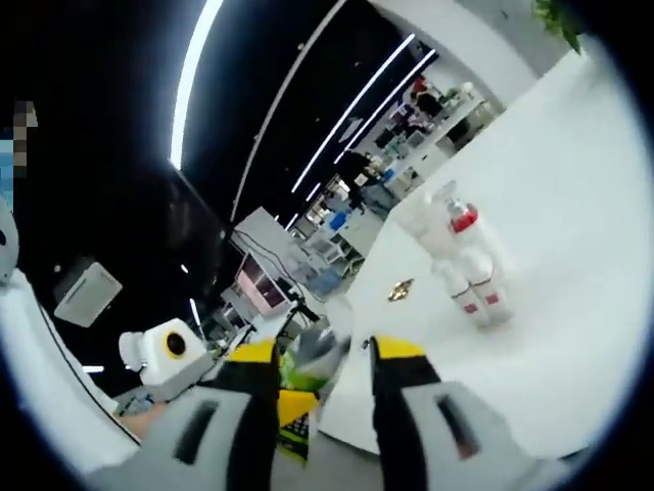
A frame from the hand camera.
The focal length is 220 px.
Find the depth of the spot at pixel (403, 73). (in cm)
approximately 386.6 centimetres
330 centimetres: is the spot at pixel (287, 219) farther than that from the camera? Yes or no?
yes
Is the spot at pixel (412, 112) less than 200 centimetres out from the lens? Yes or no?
no
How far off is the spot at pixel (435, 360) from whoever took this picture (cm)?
approximately 23.8 centimetres
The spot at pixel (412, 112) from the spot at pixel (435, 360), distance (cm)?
approximately 489.0 centimetres
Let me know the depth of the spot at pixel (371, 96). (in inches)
approximately 174.2 inches
